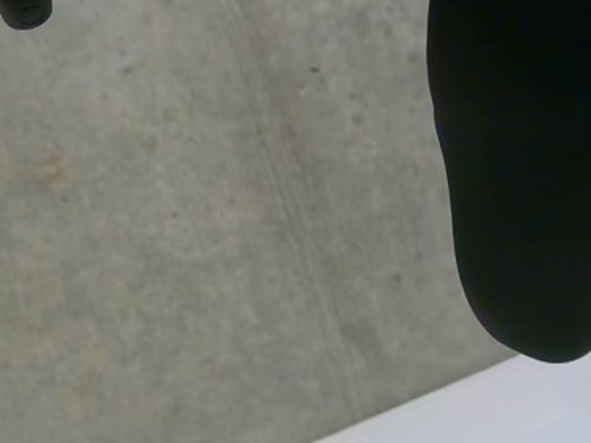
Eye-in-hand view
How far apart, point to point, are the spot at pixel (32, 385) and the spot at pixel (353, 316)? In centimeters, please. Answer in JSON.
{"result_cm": 38.6}
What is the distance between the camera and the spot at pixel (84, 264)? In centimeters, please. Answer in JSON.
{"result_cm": 68.0}
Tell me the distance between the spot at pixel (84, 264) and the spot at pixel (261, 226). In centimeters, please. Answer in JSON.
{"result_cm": 20.8}
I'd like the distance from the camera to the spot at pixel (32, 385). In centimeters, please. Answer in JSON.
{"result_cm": 66.9}
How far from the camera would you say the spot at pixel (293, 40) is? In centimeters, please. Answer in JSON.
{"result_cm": 73.9}
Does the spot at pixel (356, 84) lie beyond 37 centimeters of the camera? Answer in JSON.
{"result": true}
